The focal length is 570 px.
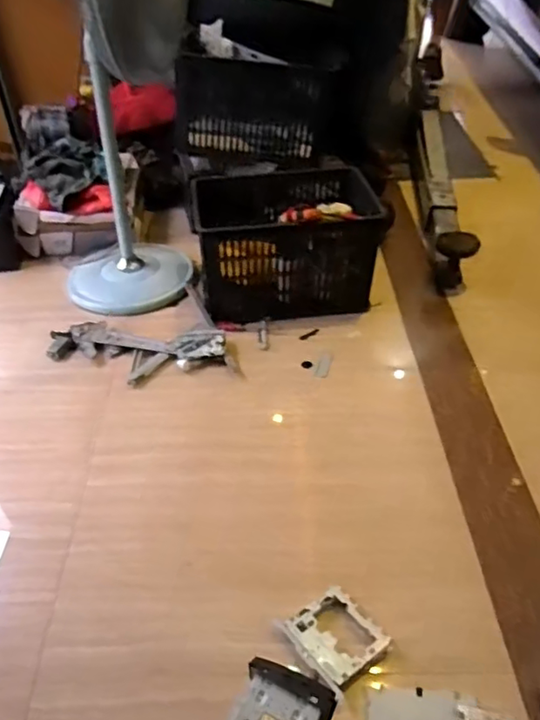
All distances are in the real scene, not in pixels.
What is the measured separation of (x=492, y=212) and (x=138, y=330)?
1.325 m

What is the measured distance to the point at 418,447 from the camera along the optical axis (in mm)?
1335

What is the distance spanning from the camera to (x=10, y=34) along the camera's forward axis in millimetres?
2482

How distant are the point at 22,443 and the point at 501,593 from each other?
1.074 metres

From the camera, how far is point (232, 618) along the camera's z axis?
0.984 meters

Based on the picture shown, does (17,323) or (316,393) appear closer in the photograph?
(316,393)

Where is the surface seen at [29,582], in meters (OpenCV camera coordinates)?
(-0.461, 0.423, 1.011)

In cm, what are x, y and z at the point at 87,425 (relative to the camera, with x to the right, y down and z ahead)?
(-45.4, 16.7, 139.0)

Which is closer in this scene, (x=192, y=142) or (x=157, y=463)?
(x=157, y=463)

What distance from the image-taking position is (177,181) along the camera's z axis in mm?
2466

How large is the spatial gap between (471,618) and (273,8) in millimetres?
2160

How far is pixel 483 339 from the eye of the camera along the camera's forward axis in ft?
5.925

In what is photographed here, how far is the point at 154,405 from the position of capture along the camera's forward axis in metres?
1.479

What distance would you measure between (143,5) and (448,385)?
3.871 feet

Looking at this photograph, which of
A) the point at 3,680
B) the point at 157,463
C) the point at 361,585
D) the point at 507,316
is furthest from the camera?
the point at 507,316

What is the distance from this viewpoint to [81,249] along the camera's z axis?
6.918 feet

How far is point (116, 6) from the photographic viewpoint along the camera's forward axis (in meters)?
1.482

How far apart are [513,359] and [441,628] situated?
1.016 metres

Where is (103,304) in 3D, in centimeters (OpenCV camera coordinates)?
(-53.2, -16.3, 185.3)

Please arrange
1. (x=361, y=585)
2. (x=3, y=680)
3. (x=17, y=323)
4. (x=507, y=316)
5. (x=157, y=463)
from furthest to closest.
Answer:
(x=17, y=323) → (x=507, y=316) → (x=157, y=463) → (x=361, y=585) → (x=3, y=680)

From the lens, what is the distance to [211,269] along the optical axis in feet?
5.442

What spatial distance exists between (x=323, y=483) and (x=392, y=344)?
0.504 m

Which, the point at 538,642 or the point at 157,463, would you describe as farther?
the point at 157,463
